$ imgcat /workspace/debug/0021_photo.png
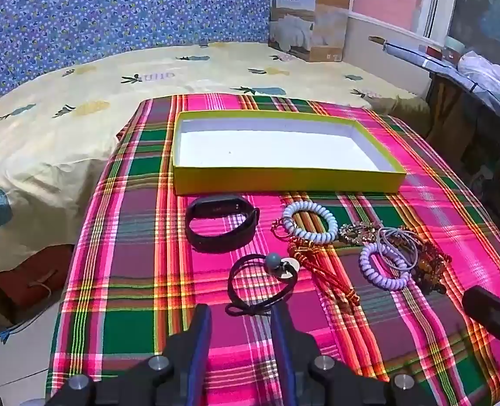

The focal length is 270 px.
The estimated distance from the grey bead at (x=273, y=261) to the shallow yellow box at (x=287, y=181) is 4 inches.
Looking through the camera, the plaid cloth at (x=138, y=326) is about 6 inches away.
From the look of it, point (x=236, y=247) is 9 inches from the camera.
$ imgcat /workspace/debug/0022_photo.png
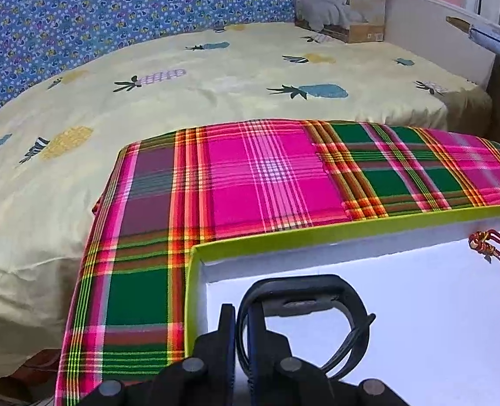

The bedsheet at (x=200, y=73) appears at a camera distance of 25 inches.
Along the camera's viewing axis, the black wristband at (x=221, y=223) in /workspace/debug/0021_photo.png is 10 inches out.
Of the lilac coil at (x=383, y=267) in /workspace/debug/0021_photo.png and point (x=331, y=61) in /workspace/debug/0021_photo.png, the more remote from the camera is point (x=331, y=61) in /workspace/debug/0021_photo.png.
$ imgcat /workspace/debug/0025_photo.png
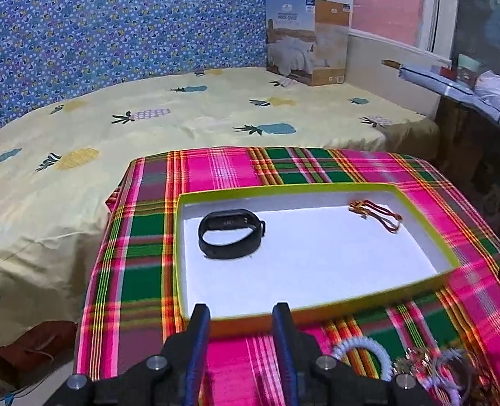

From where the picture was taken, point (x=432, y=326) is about 8 inches away.
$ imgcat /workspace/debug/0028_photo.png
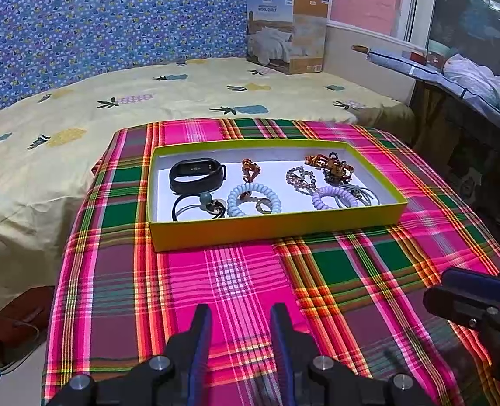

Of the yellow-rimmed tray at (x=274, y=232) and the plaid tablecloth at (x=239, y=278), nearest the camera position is the plaid tablecloth.
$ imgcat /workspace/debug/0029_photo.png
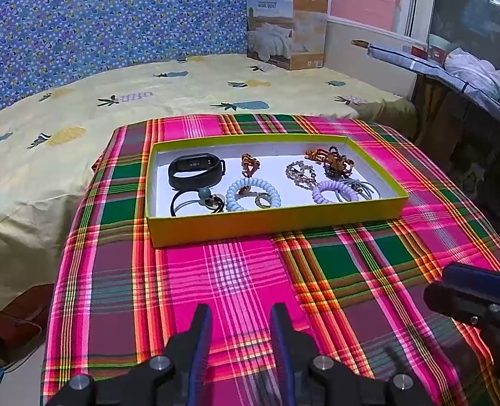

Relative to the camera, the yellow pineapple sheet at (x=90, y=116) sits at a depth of 27 inches.
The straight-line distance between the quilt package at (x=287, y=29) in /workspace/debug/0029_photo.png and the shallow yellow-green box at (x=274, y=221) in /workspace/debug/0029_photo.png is 56 inches.
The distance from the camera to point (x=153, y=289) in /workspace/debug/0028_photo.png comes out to 8 inches.
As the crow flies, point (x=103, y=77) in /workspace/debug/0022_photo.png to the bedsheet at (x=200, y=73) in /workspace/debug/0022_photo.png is 14 inches.
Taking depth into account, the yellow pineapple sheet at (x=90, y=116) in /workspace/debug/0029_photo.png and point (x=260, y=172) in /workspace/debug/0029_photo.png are 26 inches apart.
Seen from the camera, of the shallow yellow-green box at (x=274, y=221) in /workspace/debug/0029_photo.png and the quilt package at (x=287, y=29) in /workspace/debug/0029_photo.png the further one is the quilt package.
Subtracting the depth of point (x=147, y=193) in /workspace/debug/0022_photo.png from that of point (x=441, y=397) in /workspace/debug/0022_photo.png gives -4 inches.
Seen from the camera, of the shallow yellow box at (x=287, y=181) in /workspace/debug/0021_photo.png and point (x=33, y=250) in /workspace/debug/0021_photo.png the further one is point (x=33, y=250) in /workspace/debug/0021_photo.png.
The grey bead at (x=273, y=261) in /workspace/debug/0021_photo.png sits 8 inches from the camera.
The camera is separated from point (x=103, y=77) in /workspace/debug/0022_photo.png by 28 inches.
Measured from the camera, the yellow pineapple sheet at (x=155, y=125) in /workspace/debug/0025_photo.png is 29 inches away.
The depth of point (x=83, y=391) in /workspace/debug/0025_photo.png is 2 inches.
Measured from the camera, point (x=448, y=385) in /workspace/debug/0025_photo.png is 6 inches away.
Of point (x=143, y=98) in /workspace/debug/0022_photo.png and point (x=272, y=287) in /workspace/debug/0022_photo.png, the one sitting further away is point (x=143, y=98) in /workspace/debug/0022_photo.png.
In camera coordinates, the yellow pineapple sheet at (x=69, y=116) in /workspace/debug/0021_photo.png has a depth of 23 inches.
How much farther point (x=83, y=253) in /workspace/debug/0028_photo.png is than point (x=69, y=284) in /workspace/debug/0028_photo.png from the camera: 1 inch.
